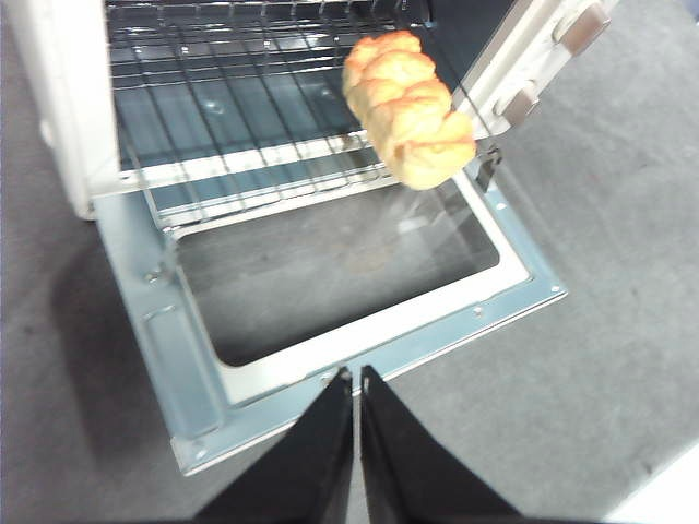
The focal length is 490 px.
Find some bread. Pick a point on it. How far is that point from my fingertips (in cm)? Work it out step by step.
Where the fingertips would meet: pixel (357, 362), depth ~ 13.3 cm
Bread: pixel (394, 92), depth ~ 30.8 cm
Forward = object depth - fingertip depth = 30.8 - 13.3 = 17.5 cm
Right of the fingertips ~ 2.3 cm
Down from the fingertips ~ -13.3 cm
Total distance = sqrt(forward**2 + right**2 + down**2) = sqrt(17.5**2 + 2.3**2 + (-13.3)**2) = 22.1 cm
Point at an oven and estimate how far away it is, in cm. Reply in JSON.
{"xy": [275, 261], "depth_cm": 35.9}
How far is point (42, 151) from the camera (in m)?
0.338
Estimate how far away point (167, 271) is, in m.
0.285
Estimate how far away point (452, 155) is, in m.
0.296
